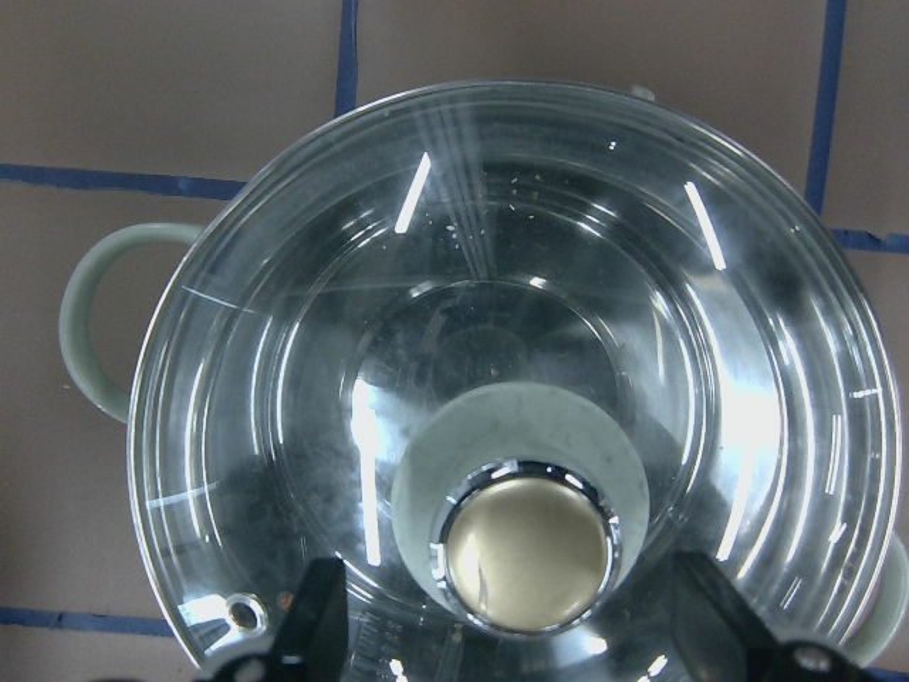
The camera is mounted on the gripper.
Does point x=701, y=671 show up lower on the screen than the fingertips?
Yes.
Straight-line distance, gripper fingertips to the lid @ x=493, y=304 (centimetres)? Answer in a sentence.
The gap from the gripper tips to the lid @ x=493, y=304 is around 12.6 cm.
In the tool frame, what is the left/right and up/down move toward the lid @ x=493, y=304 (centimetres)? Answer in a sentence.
To line the gripper up with the lid @ x=493, y=304 in its own frame, it should move 0.2 cm right and 6.3 cm up.
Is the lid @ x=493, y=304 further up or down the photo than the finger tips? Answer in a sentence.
In the photo, the lid @ x=493, y=304 appears further up.
